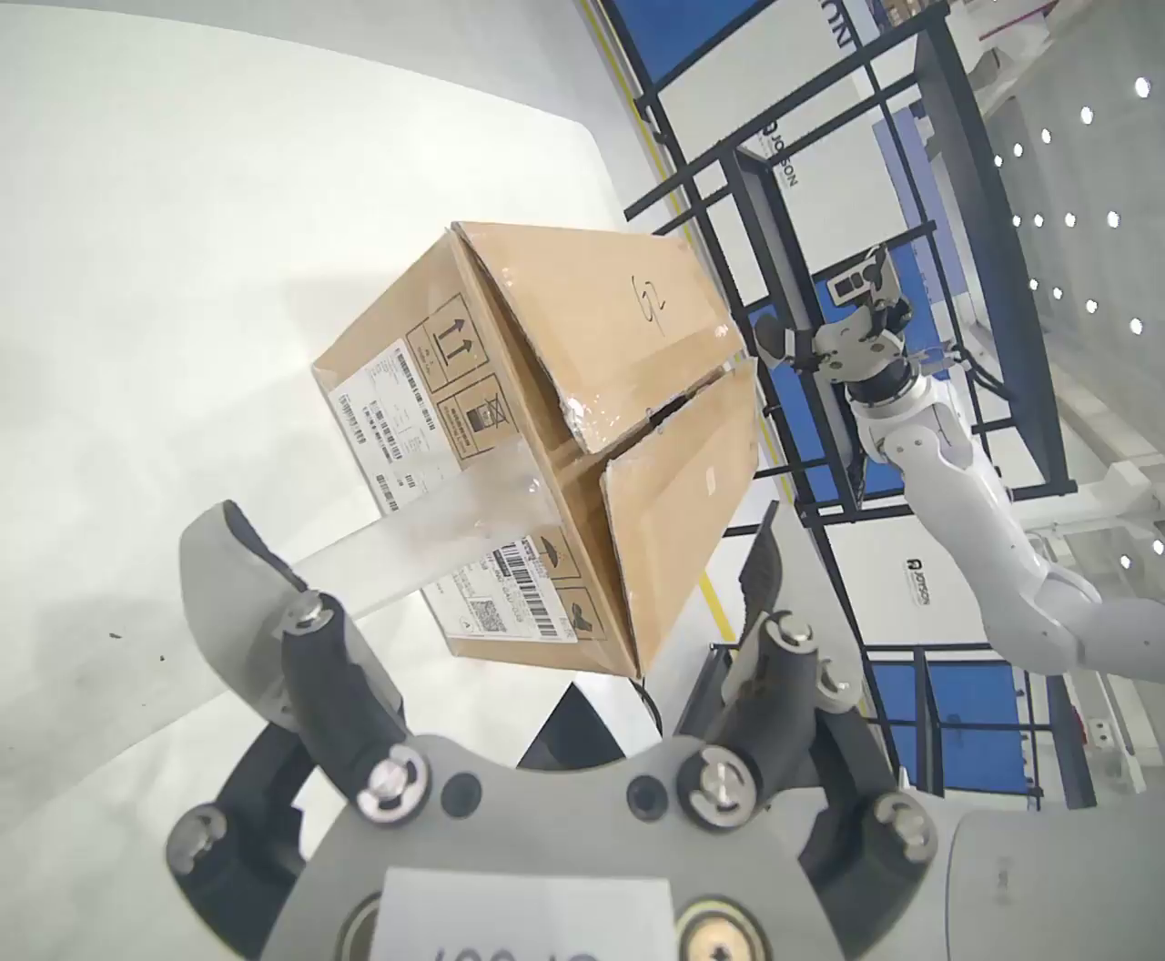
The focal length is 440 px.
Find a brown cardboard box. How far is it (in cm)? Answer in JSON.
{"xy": [556, 338], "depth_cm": 21.1}
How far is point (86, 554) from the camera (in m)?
0.190
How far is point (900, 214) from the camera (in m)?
2.152
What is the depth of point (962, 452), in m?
0.432
